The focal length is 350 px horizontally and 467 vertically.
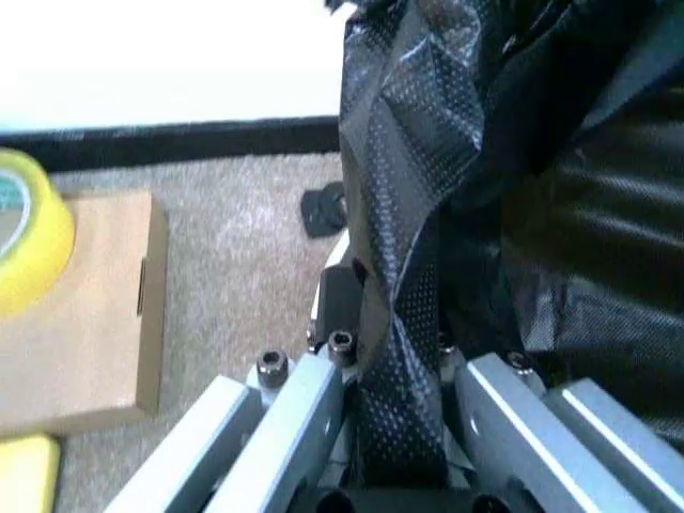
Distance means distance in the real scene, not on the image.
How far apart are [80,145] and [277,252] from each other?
10.72 inches

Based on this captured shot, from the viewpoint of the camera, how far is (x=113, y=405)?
1.045 feet

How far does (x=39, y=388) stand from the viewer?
0.314m

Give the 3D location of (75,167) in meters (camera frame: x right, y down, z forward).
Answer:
(-0.356, -0.093, 0.461)

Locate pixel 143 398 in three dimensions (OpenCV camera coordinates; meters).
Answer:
(-0.194, 0.103, 0.341)

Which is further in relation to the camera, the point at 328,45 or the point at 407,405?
the point at 328,45

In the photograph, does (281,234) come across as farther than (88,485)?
Yes

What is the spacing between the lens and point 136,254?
14.73 inches

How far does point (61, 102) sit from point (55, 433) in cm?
27.6

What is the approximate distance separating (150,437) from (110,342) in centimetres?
8.8

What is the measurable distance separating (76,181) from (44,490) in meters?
0.295

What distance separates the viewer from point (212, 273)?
1.449ft

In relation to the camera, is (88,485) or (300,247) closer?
(88,485)

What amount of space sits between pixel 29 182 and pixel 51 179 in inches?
6.10

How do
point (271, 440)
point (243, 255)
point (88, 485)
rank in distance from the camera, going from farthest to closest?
point (243, 255) > point (88, 485) > point (271, 440)

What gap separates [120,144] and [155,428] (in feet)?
0.913

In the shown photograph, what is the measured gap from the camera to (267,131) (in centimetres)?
48.3

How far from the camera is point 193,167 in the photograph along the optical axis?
493mm

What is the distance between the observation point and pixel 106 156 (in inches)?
18.07

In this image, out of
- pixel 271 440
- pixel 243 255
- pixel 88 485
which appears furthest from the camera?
pixel 243 255

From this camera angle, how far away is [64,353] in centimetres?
32.8

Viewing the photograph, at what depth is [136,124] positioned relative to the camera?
0.442 metres

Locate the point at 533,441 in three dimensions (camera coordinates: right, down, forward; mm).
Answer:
(35, 25, 62)
